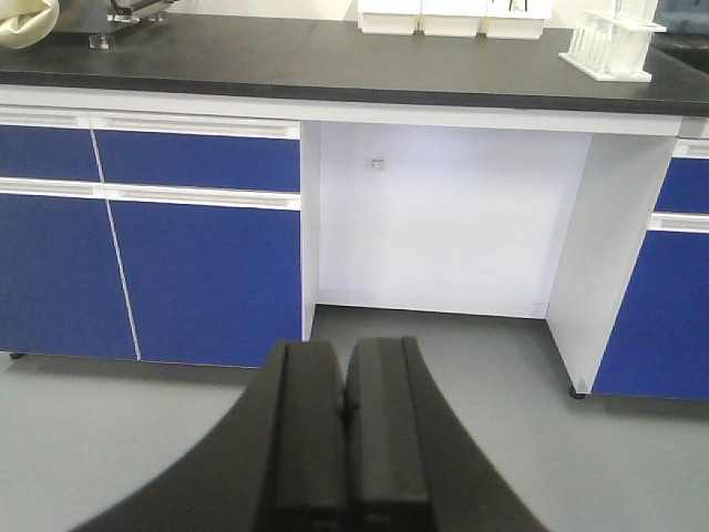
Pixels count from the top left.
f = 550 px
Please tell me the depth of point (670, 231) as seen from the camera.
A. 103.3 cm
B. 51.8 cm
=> A
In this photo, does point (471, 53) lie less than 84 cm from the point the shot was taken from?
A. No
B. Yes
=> A
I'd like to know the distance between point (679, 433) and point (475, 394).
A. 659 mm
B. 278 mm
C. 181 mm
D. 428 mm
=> D
